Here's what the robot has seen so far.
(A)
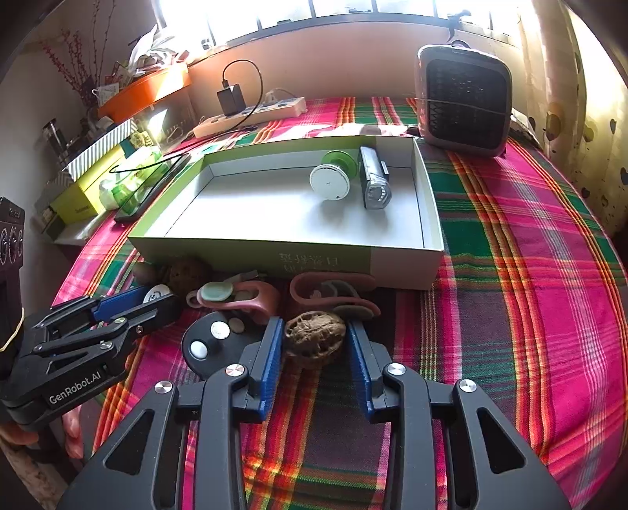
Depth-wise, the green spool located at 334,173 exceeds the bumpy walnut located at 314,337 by 7 centimeters.
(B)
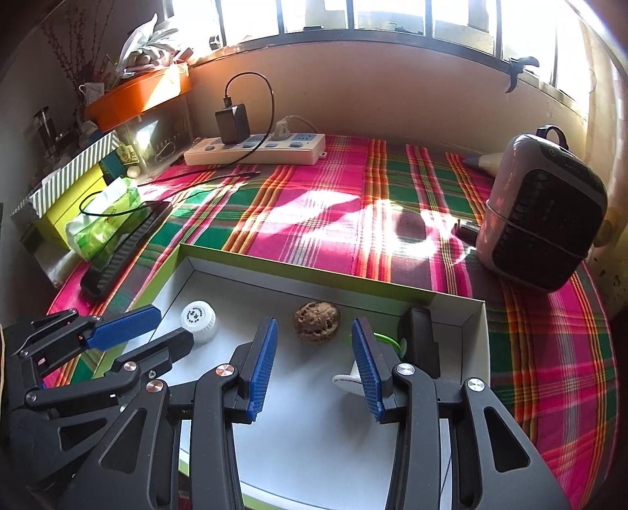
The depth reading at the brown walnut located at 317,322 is 14 centimeters.
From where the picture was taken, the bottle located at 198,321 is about 15 centimeters away.
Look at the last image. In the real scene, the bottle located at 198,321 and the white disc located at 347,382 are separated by 11 centimeters, point to point.
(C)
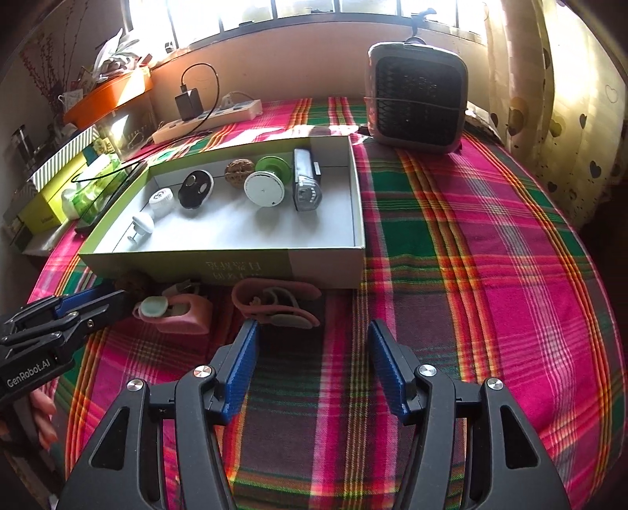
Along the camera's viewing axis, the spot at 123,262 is 14 centimeters out.
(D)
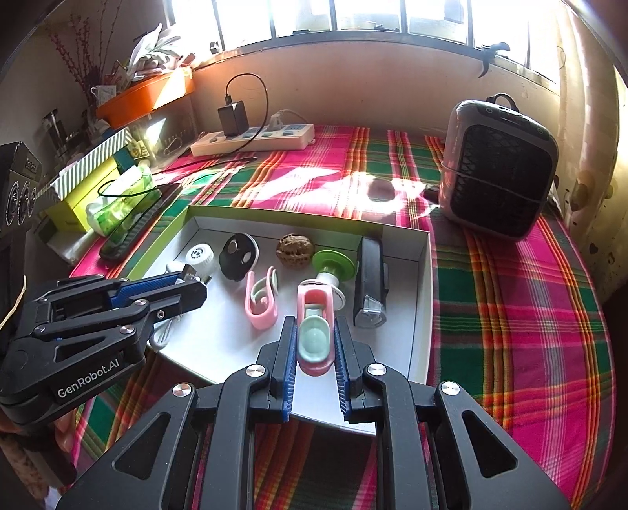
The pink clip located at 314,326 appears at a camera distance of 11 centimeters.
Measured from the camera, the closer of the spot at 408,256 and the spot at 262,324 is the spot at 262,324.
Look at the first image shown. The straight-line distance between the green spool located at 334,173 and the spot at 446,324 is 13 centimeters.
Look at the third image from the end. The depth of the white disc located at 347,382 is 12 centimeters.
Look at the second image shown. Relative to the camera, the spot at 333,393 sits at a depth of 13 centimeters.
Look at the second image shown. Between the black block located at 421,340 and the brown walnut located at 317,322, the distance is 6 centimeters.
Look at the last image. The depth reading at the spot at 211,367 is 15 centimeters.
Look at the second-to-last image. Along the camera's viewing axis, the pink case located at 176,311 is 12 centimeters out.
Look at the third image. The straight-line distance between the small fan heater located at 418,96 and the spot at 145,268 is 29 centimeters.
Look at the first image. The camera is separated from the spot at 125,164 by 31 centimeters.
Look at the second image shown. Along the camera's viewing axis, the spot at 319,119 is 42 centimeters out.
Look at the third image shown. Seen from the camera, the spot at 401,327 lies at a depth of 12 centimeters.
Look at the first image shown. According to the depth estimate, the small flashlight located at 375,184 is 16 centimeters from the camera.
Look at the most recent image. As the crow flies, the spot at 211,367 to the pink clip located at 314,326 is 10 centimeters.
